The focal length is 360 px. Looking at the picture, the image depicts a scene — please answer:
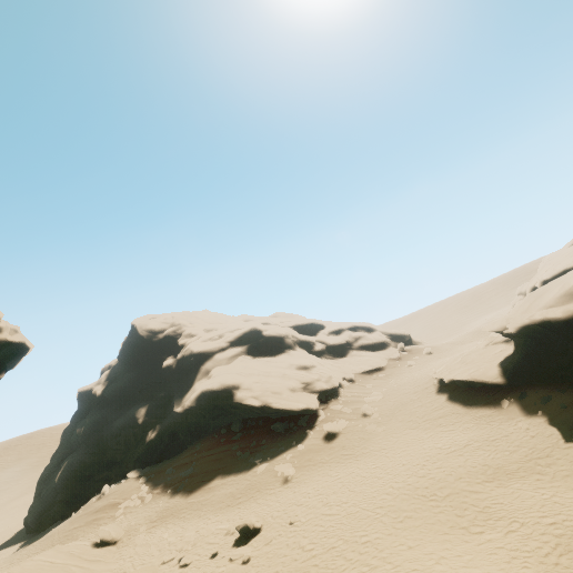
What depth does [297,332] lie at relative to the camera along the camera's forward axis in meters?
47.8

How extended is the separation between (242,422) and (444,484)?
22.3 meters

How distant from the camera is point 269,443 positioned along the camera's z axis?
3128 centimetres

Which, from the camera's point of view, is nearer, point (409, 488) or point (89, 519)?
point (409, 488)

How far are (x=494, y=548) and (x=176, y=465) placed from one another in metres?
29.5

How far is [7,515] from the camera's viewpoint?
67438 millimetres

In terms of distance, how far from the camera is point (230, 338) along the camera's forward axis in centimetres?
4608

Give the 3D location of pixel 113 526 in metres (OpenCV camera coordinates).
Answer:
(-13.01, 18.37, 26.82)

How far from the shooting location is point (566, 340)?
21449 millimetres

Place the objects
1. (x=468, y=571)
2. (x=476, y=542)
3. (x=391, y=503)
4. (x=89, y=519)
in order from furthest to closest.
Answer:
1. (x=89, y=519)
2. (x=391, y=503)
3. (x=476, y=542)
4. (x=468, y=571)

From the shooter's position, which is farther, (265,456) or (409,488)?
(265,456)

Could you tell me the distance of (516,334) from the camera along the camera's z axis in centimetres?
2387

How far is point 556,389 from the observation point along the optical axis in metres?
20.9

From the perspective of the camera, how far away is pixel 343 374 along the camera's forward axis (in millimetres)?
41506

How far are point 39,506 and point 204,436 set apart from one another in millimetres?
22958

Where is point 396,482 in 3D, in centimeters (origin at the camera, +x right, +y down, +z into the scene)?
(628, 1121, 1917)

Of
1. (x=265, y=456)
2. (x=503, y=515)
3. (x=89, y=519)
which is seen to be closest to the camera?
(x=503, y=515)

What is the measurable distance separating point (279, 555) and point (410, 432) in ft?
44.5

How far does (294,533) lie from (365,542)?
4.53 metres

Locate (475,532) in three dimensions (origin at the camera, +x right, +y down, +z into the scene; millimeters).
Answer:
(7996, 10447, 13946)

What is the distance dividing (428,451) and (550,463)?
22.3 ft

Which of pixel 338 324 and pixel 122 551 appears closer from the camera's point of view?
pixel 122 551

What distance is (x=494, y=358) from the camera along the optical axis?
27229 millimetres
